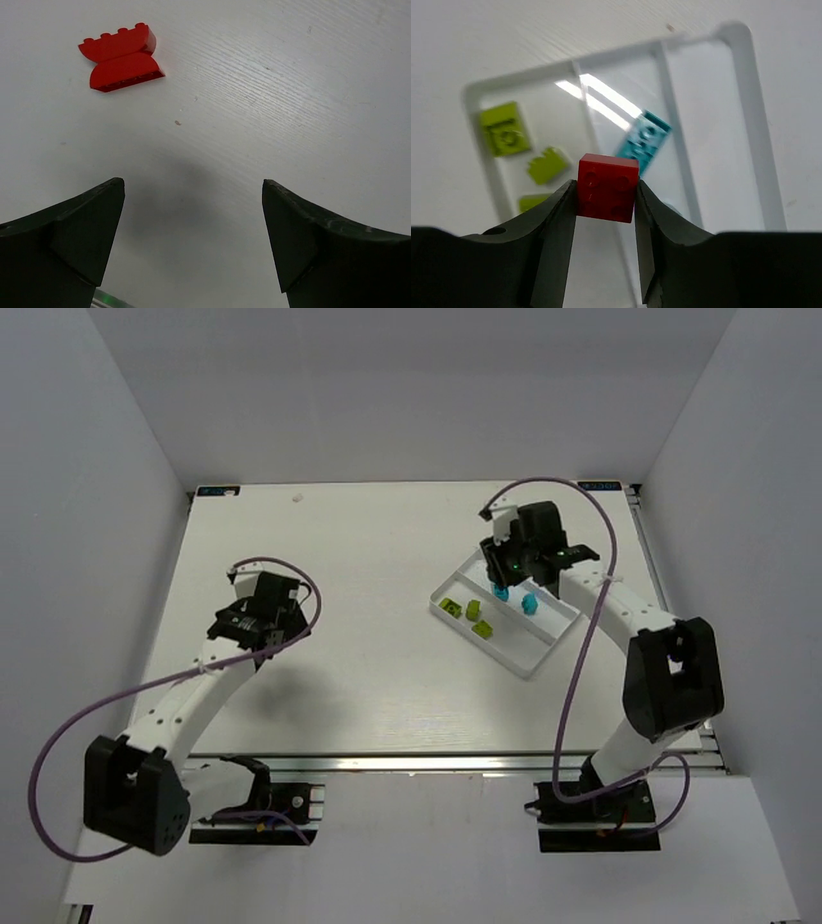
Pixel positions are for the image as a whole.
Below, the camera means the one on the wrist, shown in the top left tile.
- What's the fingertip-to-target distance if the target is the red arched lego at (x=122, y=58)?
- 13.5 cm from the fingertips.
